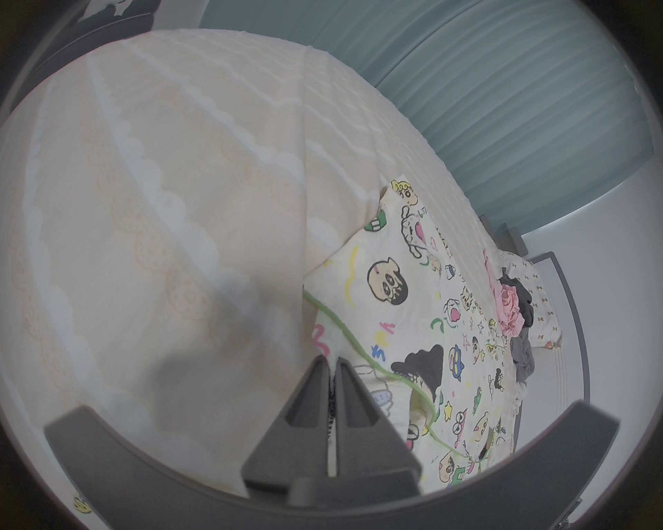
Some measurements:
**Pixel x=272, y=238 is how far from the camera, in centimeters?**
9.6 centimeters

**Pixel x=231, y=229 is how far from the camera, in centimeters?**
8.7 centimeters

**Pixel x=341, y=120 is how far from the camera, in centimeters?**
22.3 centimeters

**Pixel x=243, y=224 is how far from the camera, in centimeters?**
9.1 centimeters

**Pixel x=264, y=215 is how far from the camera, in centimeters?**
9.7 centimeters

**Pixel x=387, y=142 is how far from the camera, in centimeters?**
31.5 centimeters

